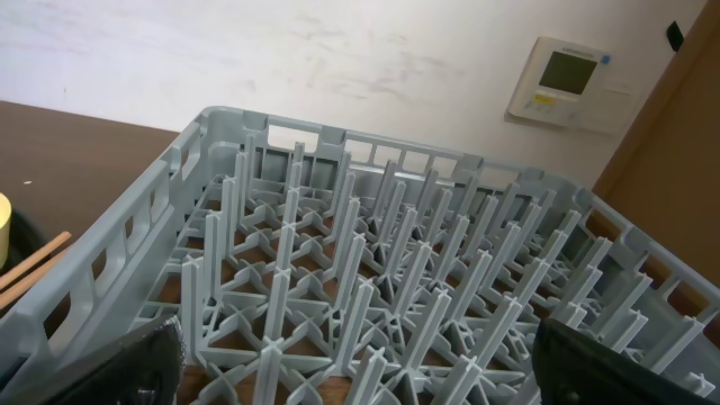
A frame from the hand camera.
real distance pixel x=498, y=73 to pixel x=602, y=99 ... 0.21 m
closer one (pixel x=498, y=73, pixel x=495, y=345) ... pixel x=495, y=345
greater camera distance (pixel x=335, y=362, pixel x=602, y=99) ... pixel x=602, y=99
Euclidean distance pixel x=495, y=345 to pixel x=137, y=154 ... 0.49 m
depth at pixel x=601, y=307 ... 0.40 m
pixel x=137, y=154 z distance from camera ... 0.49 m
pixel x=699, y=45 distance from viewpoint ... 0.58 m
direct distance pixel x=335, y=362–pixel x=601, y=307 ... 0.32 m
